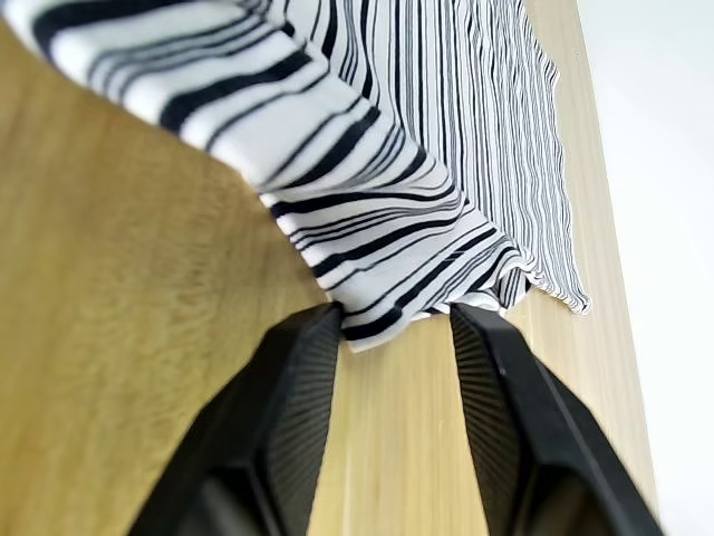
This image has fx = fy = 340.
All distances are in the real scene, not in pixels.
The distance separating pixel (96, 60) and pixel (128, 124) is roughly 0.6 inches.
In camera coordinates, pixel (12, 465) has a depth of 2.6 inches.
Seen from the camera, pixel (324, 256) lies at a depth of 4.4 inches.
